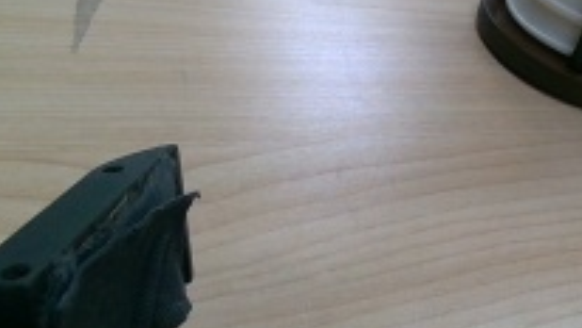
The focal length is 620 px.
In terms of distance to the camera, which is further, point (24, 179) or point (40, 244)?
point (24, 179)

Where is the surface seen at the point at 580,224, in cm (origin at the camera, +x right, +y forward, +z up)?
(9.2, 18.2, -1.9)

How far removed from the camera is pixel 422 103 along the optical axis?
8.76 inches

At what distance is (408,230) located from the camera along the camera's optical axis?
0.574ft

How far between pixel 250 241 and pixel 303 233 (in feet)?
0.049

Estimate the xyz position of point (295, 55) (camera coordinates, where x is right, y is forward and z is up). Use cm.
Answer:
(0.3, 23.7, 4.1)

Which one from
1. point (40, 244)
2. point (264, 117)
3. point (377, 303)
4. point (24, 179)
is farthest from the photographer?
point (264, 117)

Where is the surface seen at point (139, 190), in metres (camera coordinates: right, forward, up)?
(-0.020, 0.087, -0.004)

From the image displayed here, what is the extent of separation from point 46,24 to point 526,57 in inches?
7.10

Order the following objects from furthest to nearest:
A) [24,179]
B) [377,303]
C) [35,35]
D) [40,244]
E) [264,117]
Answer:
[35,35], [264,117], [24,179], [377,303], [40,244]

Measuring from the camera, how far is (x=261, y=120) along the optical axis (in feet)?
0.677

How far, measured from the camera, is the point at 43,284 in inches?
2.66

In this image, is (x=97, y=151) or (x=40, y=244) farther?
(x=97, y=151)

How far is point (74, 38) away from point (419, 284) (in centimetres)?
15.1

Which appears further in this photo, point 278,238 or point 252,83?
point 252,83

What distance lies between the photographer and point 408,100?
223 millimetres

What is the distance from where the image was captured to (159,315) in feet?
0.296

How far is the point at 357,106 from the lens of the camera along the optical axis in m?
0.217

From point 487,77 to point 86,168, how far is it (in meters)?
0.152

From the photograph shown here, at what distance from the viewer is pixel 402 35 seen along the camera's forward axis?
0.258m

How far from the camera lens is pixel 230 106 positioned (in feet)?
0.691

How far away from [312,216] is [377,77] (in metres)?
0.078

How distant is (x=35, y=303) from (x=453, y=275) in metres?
0.121
